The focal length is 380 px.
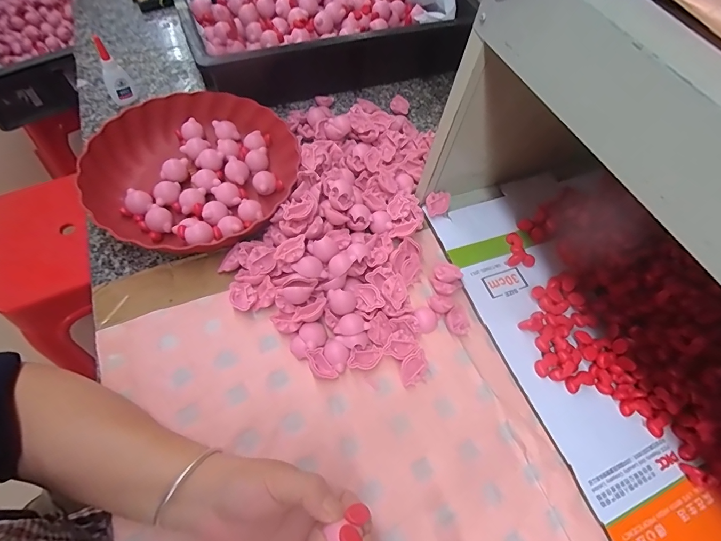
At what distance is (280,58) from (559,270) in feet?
1.483

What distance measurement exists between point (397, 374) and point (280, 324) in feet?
0.420

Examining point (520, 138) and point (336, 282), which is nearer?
point (336, 282)

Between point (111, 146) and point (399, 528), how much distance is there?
1.666 ft

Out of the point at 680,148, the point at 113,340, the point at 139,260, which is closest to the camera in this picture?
the point at 680,148

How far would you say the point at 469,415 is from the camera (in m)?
0.365

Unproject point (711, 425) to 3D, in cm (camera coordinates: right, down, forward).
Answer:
(31.8, 14.0, 34.3)

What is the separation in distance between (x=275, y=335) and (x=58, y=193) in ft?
2.030

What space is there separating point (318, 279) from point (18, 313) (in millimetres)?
592

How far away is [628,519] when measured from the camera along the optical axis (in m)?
0.325

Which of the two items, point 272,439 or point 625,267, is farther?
point 625,267

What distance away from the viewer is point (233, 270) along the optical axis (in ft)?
1.346

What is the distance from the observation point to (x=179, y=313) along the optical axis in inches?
15.28

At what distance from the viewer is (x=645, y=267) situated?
17.29 inches

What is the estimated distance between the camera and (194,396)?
13.98 inches

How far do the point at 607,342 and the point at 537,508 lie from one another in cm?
18.1

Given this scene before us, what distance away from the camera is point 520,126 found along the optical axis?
414 millimetres

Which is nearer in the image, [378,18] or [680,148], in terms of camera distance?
[680,148]

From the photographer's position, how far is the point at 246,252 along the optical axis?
403mm

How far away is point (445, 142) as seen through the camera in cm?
39.8

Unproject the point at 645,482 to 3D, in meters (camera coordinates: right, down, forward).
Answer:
(0.257, 0.191, 0.341)

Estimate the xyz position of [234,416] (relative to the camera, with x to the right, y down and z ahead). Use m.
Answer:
(-0.116, 0.135, 0.349)

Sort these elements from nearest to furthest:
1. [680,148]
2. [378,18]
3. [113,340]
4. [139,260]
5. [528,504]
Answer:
[680,148], [528,504], [113,340], [139,260], [378,18]
